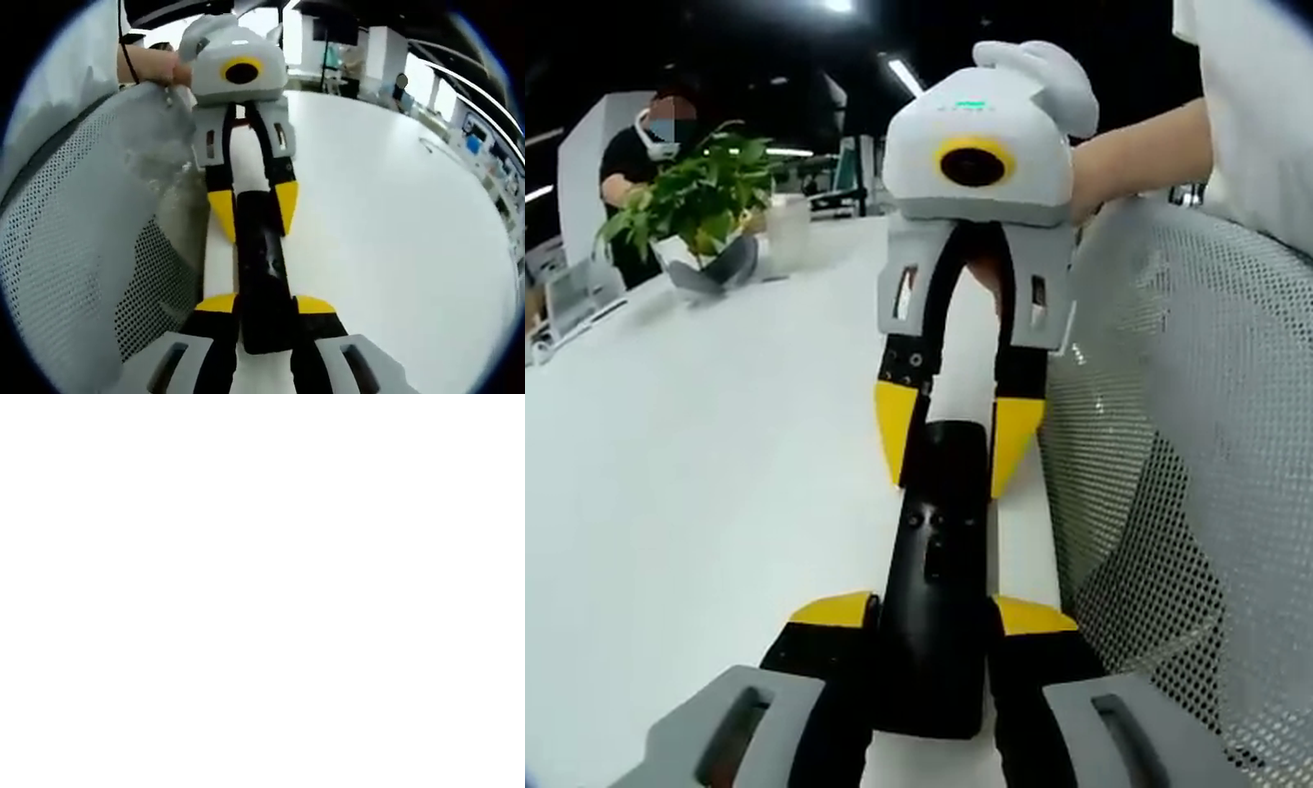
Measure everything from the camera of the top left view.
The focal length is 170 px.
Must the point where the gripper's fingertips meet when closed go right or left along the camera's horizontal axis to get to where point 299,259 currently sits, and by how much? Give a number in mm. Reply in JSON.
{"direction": "right", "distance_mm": 21}

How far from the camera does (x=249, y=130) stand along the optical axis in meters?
0.319

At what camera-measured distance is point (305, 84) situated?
1760 millimetres

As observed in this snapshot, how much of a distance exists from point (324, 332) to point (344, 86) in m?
2.409

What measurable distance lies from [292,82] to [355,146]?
7.110 ft

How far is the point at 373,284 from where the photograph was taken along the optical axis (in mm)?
127

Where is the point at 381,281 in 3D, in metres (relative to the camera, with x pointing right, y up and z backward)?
(0.113, -0.067, -0.128)

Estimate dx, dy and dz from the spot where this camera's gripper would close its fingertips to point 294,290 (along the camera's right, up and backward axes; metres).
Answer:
(0.014, -0.009, -0.003)

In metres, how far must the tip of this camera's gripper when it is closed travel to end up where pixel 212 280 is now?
0.055

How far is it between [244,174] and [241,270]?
138 mm

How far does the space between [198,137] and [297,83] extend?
92.23 inches

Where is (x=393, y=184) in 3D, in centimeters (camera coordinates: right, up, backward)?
(20.8, 4.3, -22.1)

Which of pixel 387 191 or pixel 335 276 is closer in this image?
pixel 335 276

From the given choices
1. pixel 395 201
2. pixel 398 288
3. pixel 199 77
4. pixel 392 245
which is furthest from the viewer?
pixel 395 201

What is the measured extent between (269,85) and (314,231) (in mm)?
138

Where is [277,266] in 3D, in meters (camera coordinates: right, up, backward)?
(0.010, -0.040, -0.122)

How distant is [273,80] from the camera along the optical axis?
10.2 cm

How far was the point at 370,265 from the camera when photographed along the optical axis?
0.140 m

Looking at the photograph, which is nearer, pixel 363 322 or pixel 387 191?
pixel 363 322

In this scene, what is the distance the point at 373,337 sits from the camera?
3.76 inches

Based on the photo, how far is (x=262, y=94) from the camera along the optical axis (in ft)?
0.384

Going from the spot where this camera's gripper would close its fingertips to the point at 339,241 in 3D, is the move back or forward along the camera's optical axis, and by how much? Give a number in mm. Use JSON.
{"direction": "forward", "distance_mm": 32}

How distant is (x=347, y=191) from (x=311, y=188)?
50mm

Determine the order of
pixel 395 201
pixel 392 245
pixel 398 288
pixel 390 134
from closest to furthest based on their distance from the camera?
pixel 398 288 → pixel 392 245 → pixel 395 201 → pixel 390 134

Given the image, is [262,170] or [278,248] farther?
[262,170]

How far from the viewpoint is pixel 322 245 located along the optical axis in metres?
0.157

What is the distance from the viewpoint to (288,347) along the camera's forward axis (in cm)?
8.4
